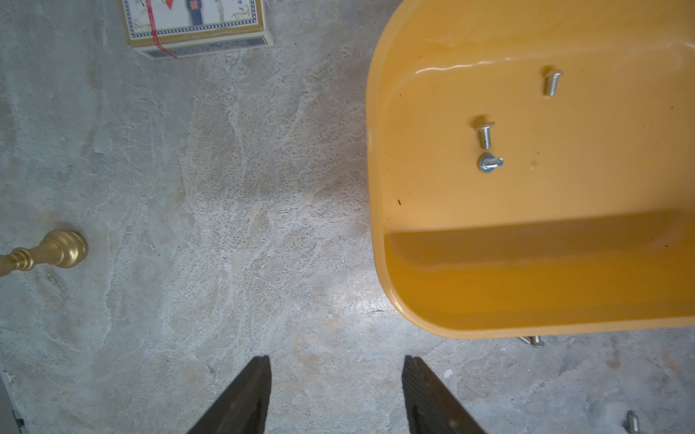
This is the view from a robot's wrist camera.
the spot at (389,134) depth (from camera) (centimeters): 16.9
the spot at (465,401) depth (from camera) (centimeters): 21.2
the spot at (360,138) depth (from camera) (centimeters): 17.3
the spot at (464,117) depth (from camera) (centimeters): 16.4
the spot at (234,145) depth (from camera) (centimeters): 17.8
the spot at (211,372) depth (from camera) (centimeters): 21.6
